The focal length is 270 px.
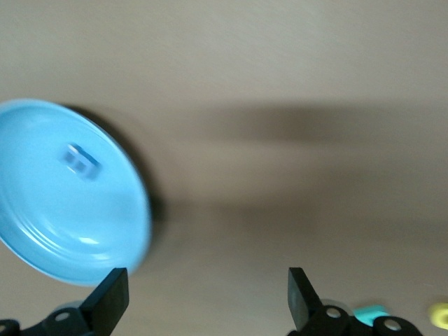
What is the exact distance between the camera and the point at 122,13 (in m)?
0.220

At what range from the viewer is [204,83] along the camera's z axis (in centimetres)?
22.7

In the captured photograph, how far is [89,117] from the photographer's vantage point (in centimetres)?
25.7

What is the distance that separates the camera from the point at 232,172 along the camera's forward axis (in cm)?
24.9

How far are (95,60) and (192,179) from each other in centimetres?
13.5

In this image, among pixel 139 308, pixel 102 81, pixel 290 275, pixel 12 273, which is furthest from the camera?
pixel 12 273

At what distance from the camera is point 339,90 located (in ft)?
0.686

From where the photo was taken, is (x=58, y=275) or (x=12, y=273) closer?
(x=58, y=275)

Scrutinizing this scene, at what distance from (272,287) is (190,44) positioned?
246 millimetres

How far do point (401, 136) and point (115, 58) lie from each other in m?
0.245

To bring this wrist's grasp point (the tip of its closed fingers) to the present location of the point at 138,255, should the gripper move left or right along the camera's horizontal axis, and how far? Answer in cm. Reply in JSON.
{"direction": "left", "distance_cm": 7.8}

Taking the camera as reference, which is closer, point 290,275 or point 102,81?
point 290,275

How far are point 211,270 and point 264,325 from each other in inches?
3.57

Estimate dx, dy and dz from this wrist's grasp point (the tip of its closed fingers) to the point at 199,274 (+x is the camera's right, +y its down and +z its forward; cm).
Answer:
(-1.9, 5.1, 13.2)

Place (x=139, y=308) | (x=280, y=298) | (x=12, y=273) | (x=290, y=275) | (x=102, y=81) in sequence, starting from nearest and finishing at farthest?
1. (x=290, y=275)
2. (x=102, y=81)
3. (x=280, y=298)
4. (x=139, y=308)
5. (x=12, y=273)

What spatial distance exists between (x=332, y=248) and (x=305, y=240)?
1.05 inches

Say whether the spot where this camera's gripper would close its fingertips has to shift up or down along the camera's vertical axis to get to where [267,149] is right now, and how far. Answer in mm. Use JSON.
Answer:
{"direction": "up", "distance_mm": 81}

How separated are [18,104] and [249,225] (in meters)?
0.235

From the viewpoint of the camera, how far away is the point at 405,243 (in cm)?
24.1

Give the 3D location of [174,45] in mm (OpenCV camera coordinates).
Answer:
(-43, -103, 221)

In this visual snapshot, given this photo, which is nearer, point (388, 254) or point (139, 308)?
point (388, 254)

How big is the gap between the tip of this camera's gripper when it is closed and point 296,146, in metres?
0.127

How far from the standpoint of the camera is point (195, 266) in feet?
0.962

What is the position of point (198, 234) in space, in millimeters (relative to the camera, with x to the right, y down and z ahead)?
(-28, 65, 278)

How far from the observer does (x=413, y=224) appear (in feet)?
0.767

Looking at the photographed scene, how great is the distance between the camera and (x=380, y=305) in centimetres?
26.7

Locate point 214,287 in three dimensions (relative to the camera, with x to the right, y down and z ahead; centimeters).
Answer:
(-1.3, 12.8, 29.8)
